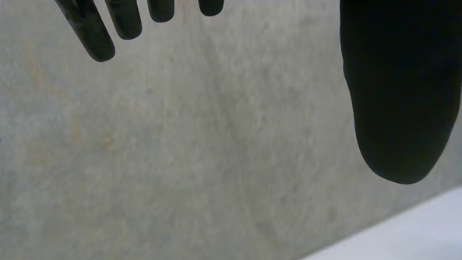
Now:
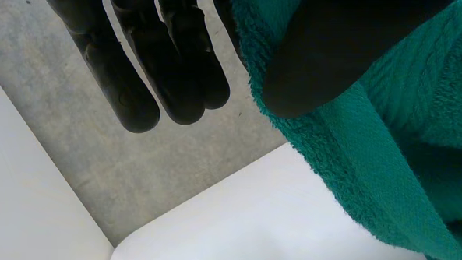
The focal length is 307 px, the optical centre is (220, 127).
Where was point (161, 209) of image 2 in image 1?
out of view
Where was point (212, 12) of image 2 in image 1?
[161, 177]
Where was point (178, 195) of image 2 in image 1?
out of view
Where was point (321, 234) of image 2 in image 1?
out of view
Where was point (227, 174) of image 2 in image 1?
out of view
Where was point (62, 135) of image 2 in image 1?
out of view
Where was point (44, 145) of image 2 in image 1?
out of view
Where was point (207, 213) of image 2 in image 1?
out of view
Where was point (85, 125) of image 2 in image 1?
out of view
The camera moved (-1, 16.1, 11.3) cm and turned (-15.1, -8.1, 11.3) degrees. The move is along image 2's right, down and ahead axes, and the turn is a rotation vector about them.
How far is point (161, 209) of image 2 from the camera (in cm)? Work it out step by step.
Match in image 1: out of view, so can't triangulate
Estimated depth: about 62.5 cm
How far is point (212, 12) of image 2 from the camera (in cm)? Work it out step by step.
Match in image 1: (161, 177)
Lens distortion: small
With the camera's turn undone = (161, 177) rotated by (15.1, 8.1, -11.3) degrees = (208, 102)
Disparity in y = 102 - 12 = 90 px
Pixels from centre = 102 - 127 = -25 px
Depth = (focal length * move down - pixels from centre * move ahead) / disparity = (307 * 16.1 - (-25) * 11.3) / 90 = (4942.7 - (-282.5)) / 90 = 5225.2 / 90 = 58.1 cm
